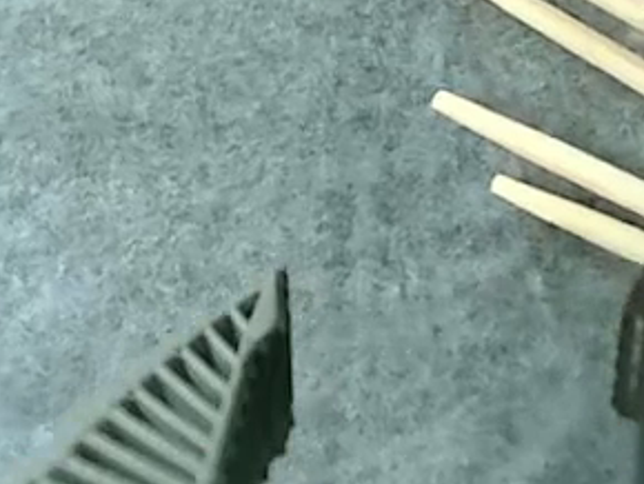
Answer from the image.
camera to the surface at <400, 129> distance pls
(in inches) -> Approx. 7.8 inches
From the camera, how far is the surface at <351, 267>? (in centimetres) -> Approx. 19.4 centimetres
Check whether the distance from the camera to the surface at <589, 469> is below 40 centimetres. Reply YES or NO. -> YES
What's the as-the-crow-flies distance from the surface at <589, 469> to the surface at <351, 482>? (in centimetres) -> Approx. 4.2 centimetres
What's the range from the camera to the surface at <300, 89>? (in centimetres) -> Approx. 20.9 centimetres
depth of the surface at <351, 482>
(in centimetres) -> Approx. 18.2 centimetres
